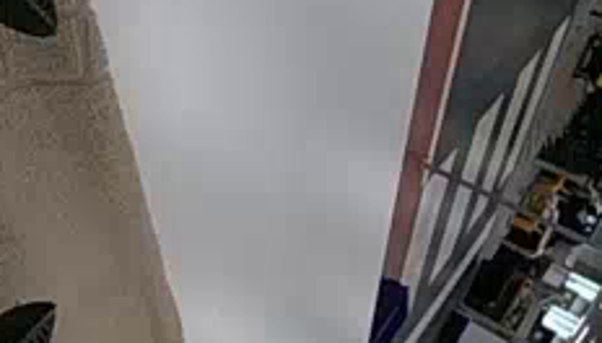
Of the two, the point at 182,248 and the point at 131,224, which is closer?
the point at 131,224

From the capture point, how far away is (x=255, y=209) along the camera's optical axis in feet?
1.398

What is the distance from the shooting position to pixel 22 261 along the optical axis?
23.2cm

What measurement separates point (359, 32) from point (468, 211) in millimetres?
5895

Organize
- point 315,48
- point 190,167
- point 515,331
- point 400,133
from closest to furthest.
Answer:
point 190,167, point 315,48, point 400,133, point 515,331

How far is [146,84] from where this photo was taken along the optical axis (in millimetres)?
277

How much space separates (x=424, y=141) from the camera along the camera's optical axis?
3.648 m

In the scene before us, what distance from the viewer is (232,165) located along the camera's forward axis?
37.3 centimetres

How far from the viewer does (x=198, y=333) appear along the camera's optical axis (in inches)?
17.34

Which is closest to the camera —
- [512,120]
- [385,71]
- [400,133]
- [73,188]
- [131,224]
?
[73,188]

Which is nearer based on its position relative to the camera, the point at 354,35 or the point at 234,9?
the point at 234,9

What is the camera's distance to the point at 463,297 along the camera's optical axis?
872.1cm

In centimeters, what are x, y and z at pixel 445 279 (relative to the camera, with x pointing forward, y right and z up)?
(668.9, 168.3, -126.6)

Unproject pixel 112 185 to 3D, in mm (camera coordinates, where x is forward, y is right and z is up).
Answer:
(267, -91, -7)

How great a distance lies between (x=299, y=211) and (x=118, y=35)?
27.8 cm

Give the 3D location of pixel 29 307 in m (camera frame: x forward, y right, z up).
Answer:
(0.201, -0.099, -0.050)

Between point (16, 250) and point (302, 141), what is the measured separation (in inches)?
9.92

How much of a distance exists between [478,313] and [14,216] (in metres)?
9.228

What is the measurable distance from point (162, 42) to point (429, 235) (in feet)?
16.152

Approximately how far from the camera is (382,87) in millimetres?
529

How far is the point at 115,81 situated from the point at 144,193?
2.41 inches

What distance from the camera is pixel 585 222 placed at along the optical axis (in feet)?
29.216

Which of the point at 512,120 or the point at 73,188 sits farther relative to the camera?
the point at 512,120
